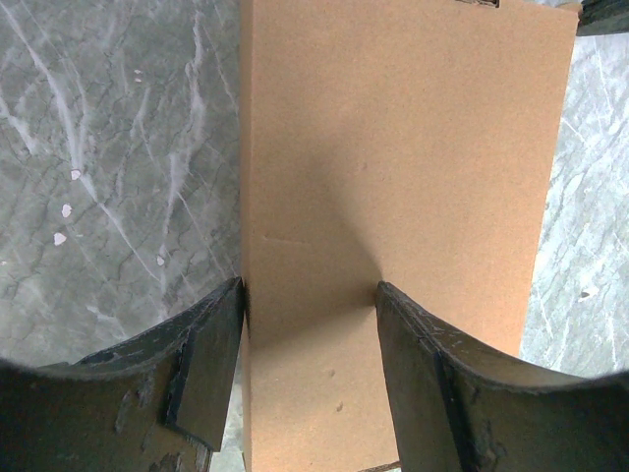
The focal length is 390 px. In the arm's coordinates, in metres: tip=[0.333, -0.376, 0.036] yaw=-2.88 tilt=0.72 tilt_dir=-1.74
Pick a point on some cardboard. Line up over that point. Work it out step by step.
Cardboard: at (400, 118)
Spot straight below the gripper: (316, 287)
Gap right in the image ≈ 0.028 m
Gap up in the image ≈ 0.062 m
Image right, in the arm's axes = (cos(yaw), sin(yaw)) = (cos(-2.88), sin(-2.88)) = (-0.966, -0.259)
Image up, in the arm's axes = (-sin(yaw), cos(yaw)) = (0.259, -0.966)
Move = gap right × image right + gap up × image up = 0.028 × (-0.966, -0.259) + 0.062 × (0.259, -0.966) = (-0.011, -0.067) m
Target = tip + move = (0.333, -0.376) + (-0.011, -0.067) = (0.322, -0.443) m
Distance to move = √((-0.011)² + (-0.067)²) = 0.068 m
Already lined up (within 0.02 m)? 0.068 ≥ 0.02, so no
